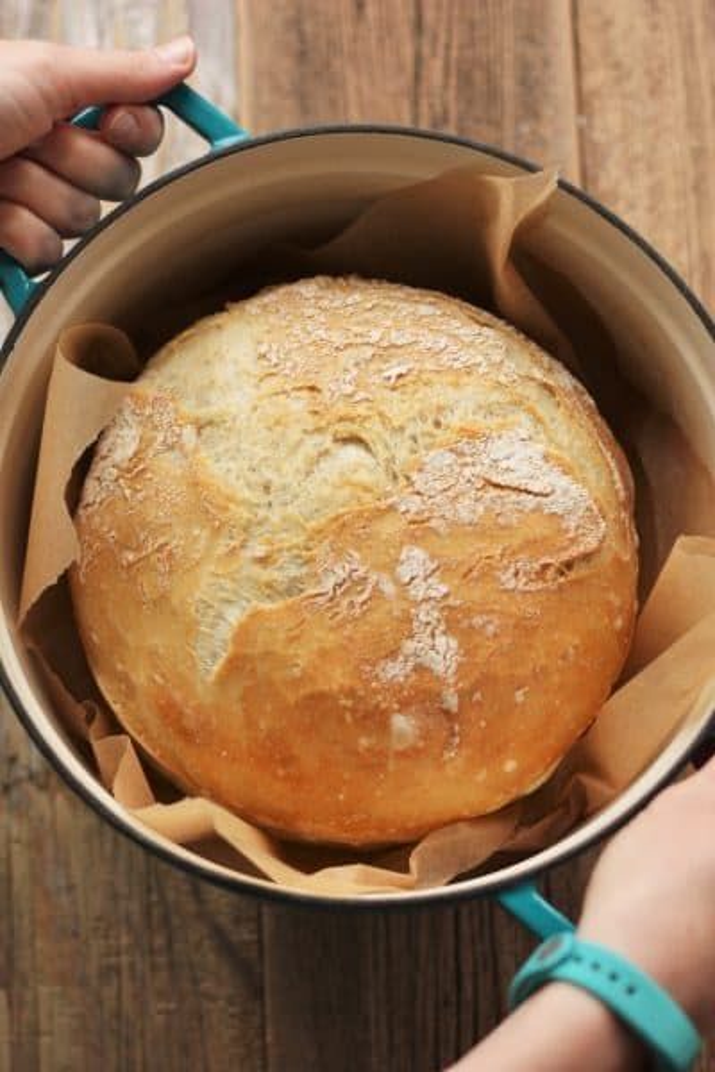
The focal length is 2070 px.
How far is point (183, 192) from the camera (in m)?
0.79
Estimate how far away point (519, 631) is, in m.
0.76
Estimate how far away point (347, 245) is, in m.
0.84
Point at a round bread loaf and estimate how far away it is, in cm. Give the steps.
Pixel: (356, 561)
Endpoints: (99, 443), (614, 679)
Span in the image = sqrt((614 - 99)^2 + (679 - 443)^2) = 566 px
True span ≈ 21.0 cm
Depth = focal length * true span / span in the image = 2070 * 21.0 / 566 = 76.8 cm
